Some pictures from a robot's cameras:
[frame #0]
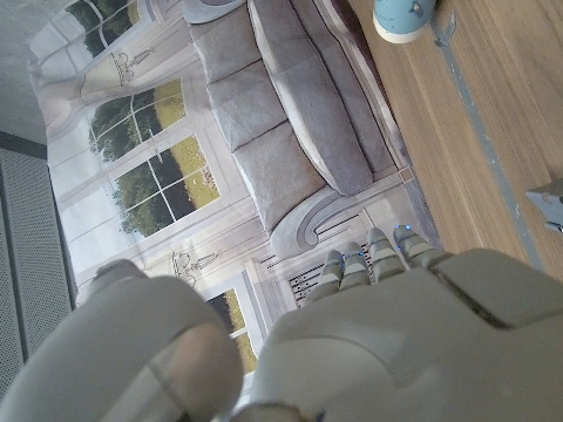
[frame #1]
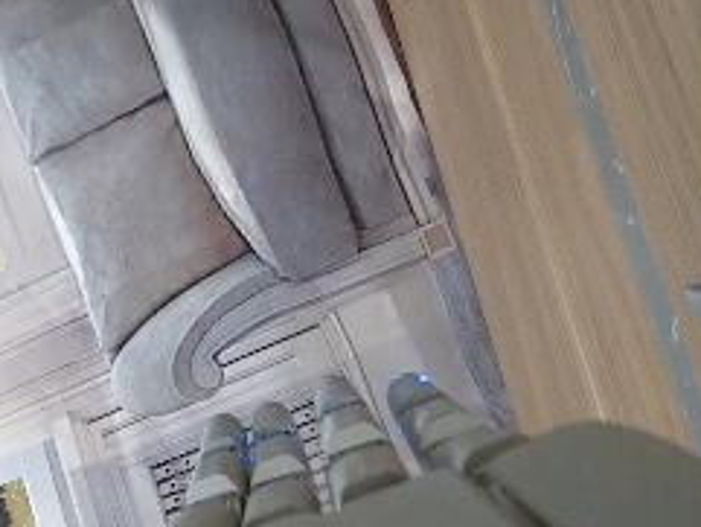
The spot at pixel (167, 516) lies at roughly 57.2cm from the camera.
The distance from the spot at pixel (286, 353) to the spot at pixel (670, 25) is 39.9cm.
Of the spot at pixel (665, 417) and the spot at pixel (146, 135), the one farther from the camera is the spot at pixel (146, 135).
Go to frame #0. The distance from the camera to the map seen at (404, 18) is 25.9cm.
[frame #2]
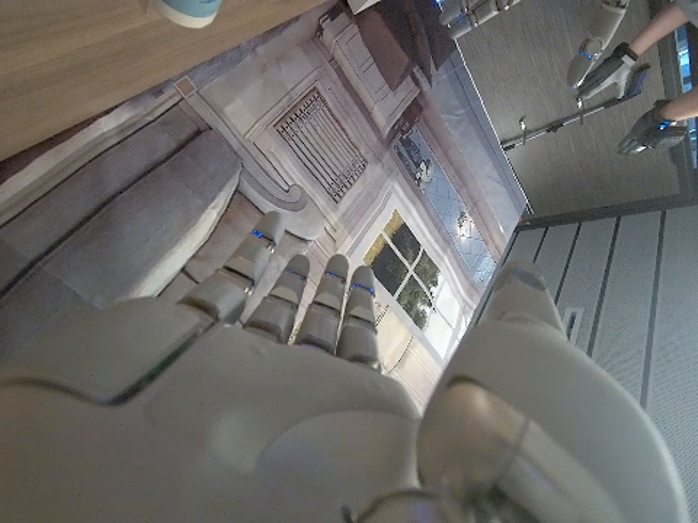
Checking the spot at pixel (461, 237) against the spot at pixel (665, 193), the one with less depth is the spot at pixel (461, 237).
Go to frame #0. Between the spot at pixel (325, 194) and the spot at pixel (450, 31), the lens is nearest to the spot at pixel (450, 31).
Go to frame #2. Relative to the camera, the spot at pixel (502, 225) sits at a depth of 108.9cm.
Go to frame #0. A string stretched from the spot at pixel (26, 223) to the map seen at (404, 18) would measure 177.4cm.
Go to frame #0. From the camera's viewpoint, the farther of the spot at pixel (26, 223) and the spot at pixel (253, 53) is the spot at pixel (26, 223).
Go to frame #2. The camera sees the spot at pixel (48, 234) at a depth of 45.2cm.
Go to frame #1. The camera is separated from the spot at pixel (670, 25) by 29.6cm.
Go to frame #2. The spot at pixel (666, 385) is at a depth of 107.9cm.
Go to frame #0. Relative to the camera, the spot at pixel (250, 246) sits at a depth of 62.1cm.
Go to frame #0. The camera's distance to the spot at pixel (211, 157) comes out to 65.7cm.
